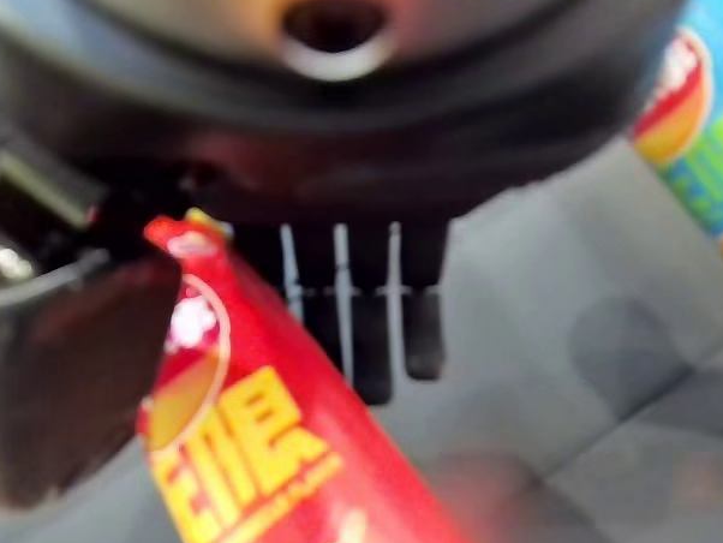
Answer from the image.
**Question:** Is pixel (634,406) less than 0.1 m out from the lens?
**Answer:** nope

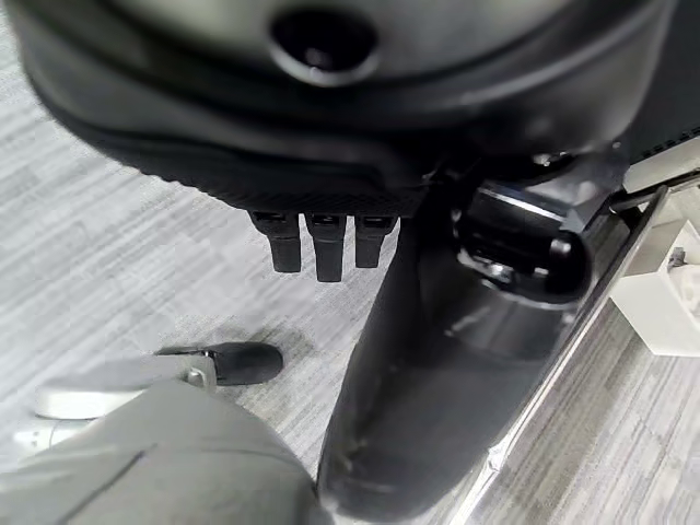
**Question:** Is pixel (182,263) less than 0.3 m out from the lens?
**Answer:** nope

